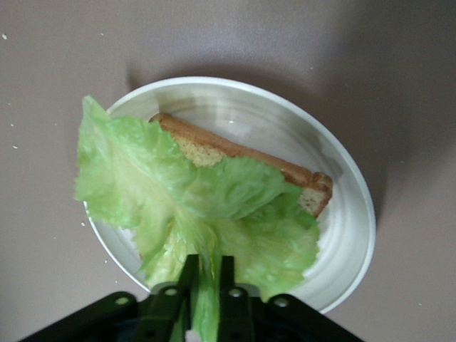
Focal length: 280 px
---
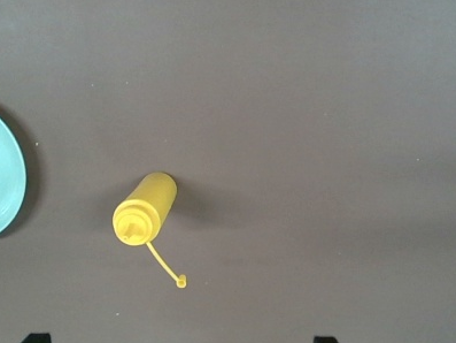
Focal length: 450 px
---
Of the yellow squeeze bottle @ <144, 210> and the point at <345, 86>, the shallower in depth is the yellow squeeze bottle @ <144, 210>.
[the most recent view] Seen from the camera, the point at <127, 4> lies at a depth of 52.4 cm.
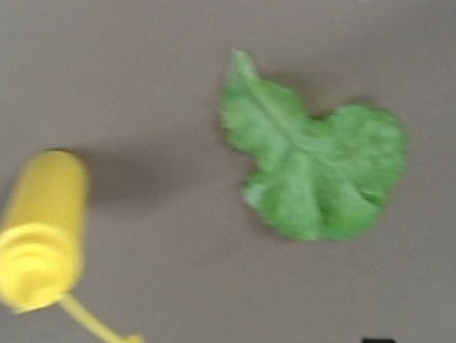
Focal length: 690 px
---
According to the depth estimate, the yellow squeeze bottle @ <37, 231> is 36.9 cm from the camera.
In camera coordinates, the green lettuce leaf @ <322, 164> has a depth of 52.3 cm.
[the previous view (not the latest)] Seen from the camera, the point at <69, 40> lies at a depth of 53.3 cm.
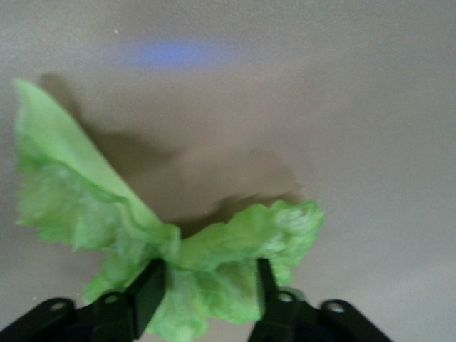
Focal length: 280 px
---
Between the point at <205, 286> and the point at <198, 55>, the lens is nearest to the point at <198, 55>.
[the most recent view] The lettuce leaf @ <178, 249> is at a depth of 12.9 cm.
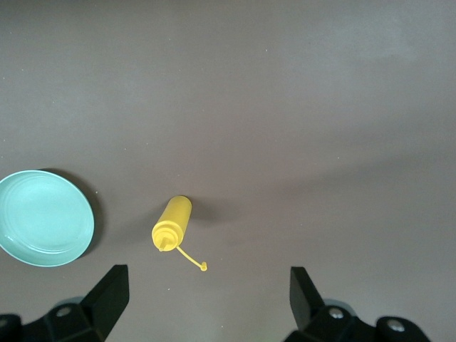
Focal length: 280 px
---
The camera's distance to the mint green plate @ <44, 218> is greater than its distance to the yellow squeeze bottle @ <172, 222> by 12.6 cm.
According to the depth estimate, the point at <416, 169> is 55.2 cm from the camera.
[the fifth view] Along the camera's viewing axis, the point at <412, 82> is 51.4 cm out.
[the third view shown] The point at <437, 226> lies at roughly 56.8 cm from the camera.
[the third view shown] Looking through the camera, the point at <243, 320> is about 56.9 cm away.
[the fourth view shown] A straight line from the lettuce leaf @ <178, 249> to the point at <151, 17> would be 9.6 cm long.
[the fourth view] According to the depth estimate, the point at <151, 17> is 9.4 cm from the camera.
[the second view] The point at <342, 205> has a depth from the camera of 57.3 cm.
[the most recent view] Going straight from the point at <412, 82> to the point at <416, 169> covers 17.1 cm.
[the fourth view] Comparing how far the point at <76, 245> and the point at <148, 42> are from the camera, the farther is the point at <76, 245>.
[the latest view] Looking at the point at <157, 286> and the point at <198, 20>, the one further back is the point at <157, 286>.
